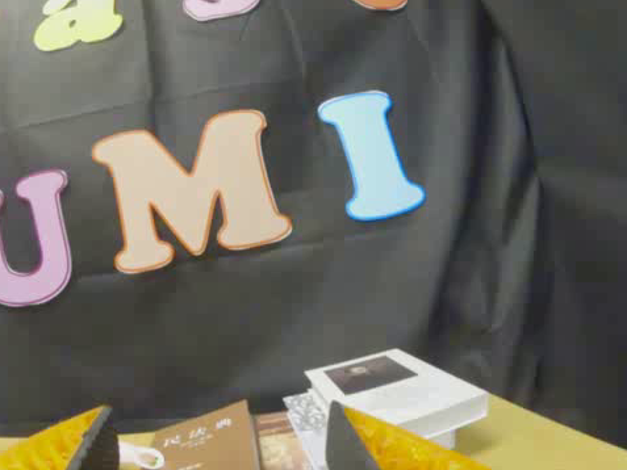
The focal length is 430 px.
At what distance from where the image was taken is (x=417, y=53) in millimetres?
1032

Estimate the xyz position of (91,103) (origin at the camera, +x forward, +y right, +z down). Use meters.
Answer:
(0.912, -0.528, -0.382)

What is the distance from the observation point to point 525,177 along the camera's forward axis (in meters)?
0.993

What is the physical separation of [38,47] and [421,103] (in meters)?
1.035

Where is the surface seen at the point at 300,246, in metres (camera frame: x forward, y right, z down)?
(0.945, -0.028, 0.028)

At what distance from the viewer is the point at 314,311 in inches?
36.88

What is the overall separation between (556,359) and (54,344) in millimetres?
1239

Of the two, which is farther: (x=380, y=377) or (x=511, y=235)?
(x=511, y=235)

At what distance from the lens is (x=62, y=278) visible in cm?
85.6

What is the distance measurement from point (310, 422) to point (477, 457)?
0.792 feet

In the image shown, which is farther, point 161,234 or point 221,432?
point 161,234

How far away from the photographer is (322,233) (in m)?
0.954

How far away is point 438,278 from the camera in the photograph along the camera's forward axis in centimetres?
95.5

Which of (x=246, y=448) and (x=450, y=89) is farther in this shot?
(x=450, y=89)

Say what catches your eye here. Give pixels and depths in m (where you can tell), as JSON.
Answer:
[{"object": "light wooden table", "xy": [564, 457]}, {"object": "thick white book", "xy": [396, 393], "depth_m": 0.515}, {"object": "brown-covered book", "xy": [200, 465], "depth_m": 0.456}]

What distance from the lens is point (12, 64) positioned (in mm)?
889

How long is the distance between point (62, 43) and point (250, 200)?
0.732m

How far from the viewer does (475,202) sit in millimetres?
996
